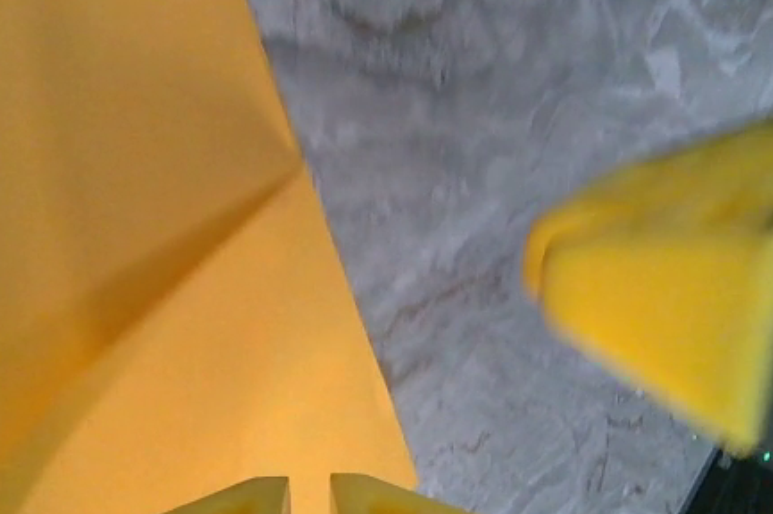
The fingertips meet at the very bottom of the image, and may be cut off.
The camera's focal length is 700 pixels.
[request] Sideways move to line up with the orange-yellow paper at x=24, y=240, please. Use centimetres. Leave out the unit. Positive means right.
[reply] -4.7
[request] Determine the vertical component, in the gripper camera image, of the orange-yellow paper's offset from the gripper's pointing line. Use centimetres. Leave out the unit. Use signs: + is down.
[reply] -2.3
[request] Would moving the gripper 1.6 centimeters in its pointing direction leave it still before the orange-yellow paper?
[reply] yes
